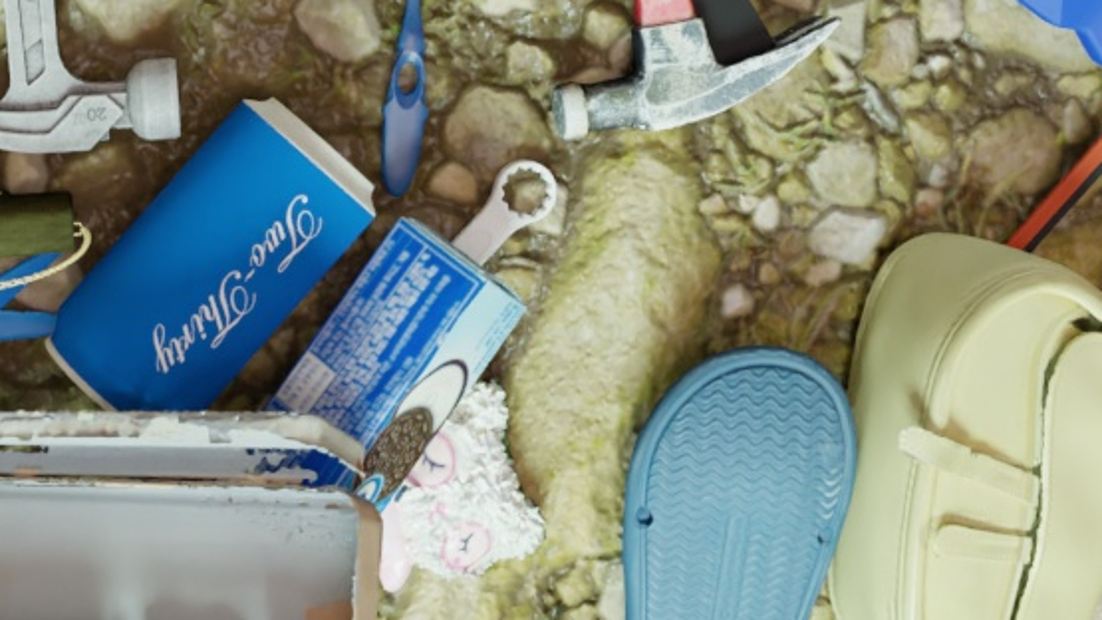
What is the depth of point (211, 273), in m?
0.768
